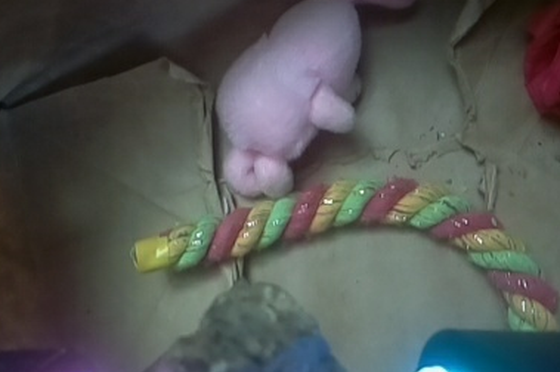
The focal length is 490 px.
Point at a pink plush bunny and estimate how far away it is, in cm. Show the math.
Location: (293, 84)
Edge pixels: (273, 26), (356, 95)
Size in the image = √((356 − 273)² + (95 − 26)²) = 108 px
Physical size ≈ 3.9 cm
Depth = focal length × physical size ÷ size in the image = 490 × 3.9 ÷ 108 = 17.7 cm
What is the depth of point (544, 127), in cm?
18.0
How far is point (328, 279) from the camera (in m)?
0.195
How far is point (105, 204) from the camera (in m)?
0.211
